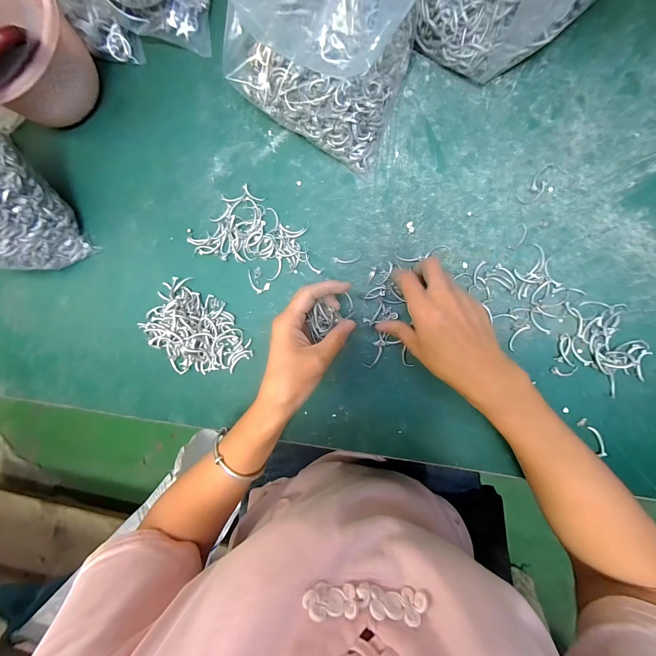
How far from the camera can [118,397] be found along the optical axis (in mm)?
385

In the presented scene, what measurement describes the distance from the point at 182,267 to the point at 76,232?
5.89 inches

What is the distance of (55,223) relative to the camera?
14.19 inches

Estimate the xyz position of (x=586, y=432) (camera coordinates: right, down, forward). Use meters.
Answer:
(0.258, 0.105, 0.298)

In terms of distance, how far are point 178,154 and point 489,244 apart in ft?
1.290

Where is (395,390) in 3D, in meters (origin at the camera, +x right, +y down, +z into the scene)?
(0.073, 0.068, 0.325)

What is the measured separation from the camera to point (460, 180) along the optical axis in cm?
32.8

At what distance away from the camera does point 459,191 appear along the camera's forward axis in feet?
1.074

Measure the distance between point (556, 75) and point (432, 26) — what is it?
0.464 ft

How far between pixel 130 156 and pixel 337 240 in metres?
0.296

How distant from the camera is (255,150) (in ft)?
1.192

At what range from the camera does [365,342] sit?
0.334 m

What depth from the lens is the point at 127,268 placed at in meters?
0.381

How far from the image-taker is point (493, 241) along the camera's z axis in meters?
0.320

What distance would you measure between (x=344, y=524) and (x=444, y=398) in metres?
0.165

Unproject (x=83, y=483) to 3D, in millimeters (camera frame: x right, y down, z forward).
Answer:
(-1040, 660, 1266)

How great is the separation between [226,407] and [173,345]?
9.8cm

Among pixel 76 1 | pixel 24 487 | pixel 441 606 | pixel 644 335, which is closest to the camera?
pixel 441 606

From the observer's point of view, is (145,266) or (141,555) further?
(145,266)

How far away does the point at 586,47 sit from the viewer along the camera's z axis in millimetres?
314

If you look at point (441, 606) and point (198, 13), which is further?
point (198, 13)

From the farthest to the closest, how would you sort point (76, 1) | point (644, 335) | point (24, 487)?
point (24, 487), point (76, 1), point (644, 335)
